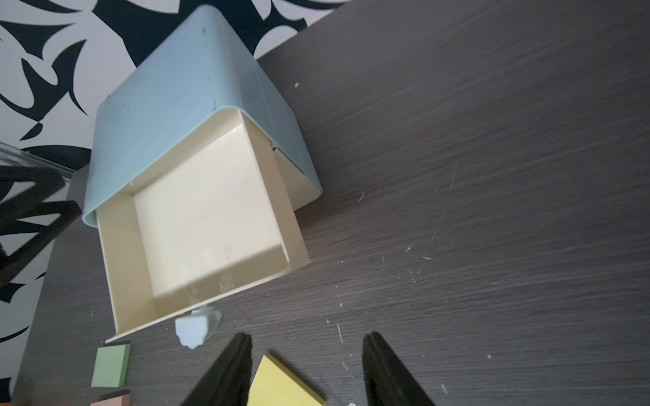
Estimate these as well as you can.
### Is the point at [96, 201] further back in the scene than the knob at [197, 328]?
yes

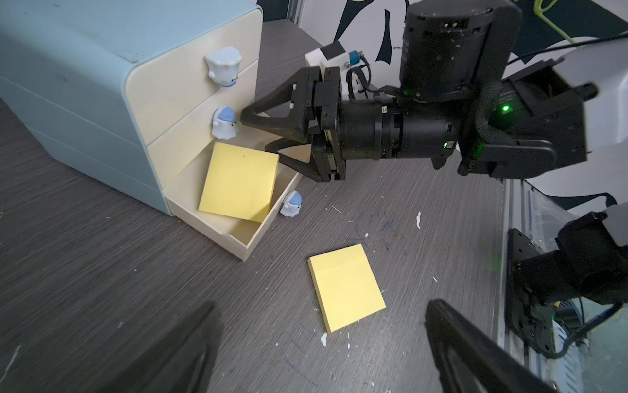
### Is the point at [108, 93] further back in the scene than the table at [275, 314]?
no

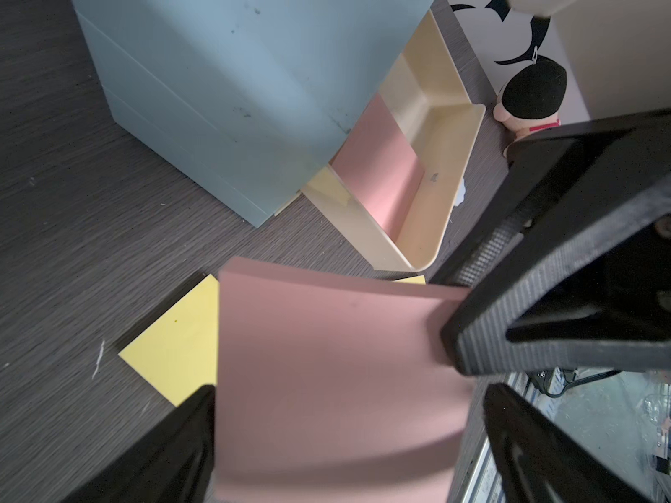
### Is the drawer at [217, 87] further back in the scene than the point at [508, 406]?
yes

